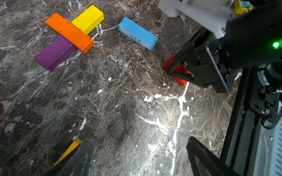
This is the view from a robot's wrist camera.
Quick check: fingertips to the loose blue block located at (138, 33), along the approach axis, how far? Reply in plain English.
Estimated 17.4 cm.
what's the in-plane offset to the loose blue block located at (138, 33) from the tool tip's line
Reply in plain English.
Roughly 0.0 cm to the left and 8.5 cm up.
